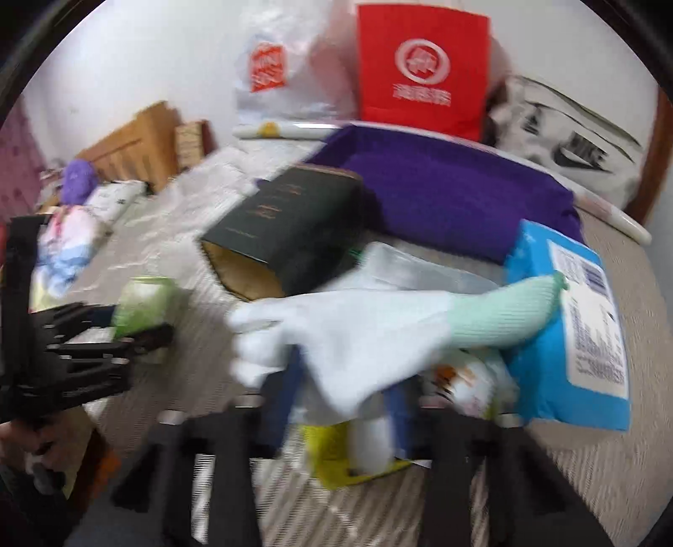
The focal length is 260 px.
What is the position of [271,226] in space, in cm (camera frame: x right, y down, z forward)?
(-4.2, -3.0, 16.1)

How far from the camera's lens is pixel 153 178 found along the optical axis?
837 mm

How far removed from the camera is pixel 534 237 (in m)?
0.151

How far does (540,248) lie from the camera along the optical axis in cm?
14.3

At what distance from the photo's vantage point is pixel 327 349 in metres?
0.103

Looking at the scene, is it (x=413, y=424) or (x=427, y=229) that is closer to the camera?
(x=413, y=424)

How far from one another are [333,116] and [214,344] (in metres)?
0.432

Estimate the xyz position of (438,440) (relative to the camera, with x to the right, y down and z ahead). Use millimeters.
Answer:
(29, 46, 58)

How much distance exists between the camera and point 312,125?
0.409 m

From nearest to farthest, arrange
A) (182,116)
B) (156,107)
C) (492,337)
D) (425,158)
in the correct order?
(492,337) → (425,158) → (156,107) → (182,116)

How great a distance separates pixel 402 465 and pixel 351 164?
346 millimetres

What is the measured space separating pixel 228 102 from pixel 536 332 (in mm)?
855

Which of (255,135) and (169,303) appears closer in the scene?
(169,303)

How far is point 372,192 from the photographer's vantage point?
0.224m

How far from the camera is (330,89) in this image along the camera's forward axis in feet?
1.281

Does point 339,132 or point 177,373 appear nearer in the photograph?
point 177,373

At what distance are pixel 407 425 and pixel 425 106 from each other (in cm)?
47.7

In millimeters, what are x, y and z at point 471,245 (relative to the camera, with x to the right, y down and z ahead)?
(121, -26, 210)

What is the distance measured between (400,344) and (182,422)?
8.5cm

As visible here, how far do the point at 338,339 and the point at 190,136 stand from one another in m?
0.912

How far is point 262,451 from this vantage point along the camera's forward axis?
0.062m

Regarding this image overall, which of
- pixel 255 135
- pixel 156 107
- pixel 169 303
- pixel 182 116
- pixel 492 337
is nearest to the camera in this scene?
pixel 492 337

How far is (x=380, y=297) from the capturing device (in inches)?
4.52
